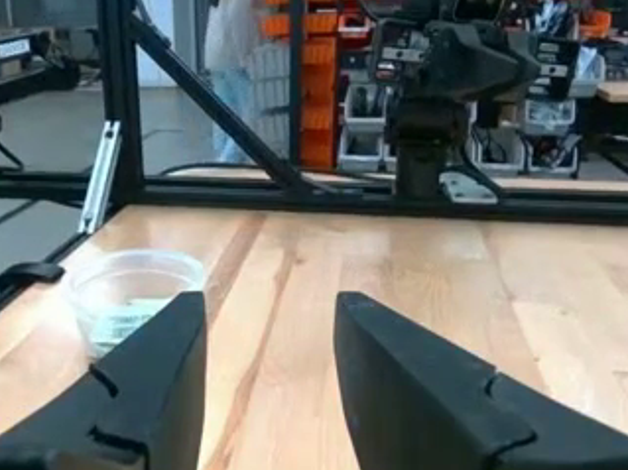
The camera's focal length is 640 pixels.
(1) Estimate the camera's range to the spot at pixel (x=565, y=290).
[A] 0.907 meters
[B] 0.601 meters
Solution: B
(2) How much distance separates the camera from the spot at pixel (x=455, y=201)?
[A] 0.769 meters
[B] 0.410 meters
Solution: A
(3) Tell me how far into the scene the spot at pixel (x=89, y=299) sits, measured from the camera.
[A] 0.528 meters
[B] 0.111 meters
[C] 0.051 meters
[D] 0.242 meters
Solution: A
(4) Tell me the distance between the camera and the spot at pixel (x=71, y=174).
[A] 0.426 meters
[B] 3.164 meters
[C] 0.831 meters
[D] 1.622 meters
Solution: C
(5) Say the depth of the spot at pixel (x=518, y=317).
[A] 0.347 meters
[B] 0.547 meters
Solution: B
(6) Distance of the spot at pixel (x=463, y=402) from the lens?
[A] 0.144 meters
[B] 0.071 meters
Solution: B
